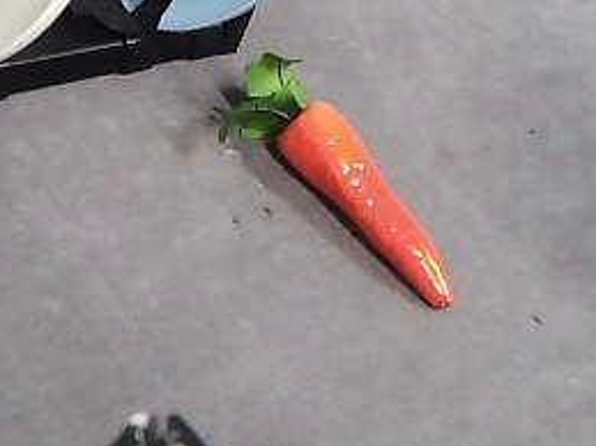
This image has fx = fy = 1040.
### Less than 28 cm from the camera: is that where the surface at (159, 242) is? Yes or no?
no

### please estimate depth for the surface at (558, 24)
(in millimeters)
886

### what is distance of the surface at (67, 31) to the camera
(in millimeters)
620

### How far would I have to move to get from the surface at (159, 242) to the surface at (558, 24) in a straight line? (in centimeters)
47

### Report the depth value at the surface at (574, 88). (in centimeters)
82

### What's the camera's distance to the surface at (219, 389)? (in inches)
20

